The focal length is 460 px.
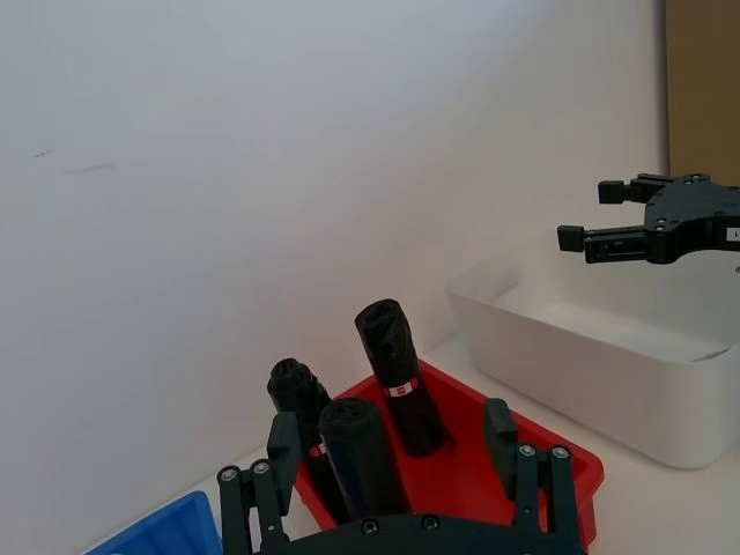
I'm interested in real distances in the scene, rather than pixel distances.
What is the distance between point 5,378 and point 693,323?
0.68 m

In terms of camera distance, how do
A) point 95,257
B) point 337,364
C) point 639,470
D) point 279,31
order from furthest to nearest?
point 337,364
point 279,31
point 95,257
point 639,470

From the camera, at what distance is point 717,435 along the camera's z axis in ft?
1.10

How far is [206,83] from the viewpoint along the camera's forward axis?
0.44 metres

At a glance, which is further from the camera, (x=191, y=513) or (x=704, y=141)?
(x=704, y=141)

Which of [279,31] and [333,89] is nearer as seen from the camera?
[279,31]

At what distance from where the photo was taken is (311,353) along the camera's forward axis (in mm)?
548

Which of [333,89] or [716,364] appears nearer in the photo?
[716,364]

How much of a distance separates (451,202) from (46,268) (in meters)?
0.46

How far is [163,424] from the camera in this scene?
0.48 m

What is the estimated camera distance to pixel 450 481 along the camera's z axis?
415mm

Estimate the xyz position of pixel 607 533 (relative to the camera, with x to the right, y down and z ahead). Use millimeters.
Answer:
(173, 193, 332)

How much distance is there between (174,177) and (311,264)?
0.563 ft

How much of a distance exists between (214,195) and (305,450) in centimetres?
26.4

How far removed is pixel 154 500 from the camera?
48.3cm

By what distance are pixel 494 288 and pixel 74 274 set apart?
1.530 ft

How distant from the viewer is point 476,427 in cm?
41.7

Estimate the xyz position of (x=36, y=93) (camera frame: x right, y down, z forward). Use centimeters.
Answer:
(-28.2, -15.0, 37.8)

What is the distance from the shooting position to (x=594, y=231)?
1.068 ft

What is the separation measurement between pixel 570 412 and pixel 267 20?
487mm

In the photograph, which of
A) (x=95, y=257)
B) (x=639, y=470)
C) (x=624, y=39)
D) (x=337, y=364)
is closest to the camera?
(x=639, y=470)

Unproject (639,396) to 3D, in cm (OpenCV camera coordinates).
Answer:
(20.5, 9.6, 34.6)

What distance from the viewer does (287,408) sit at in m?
0.35
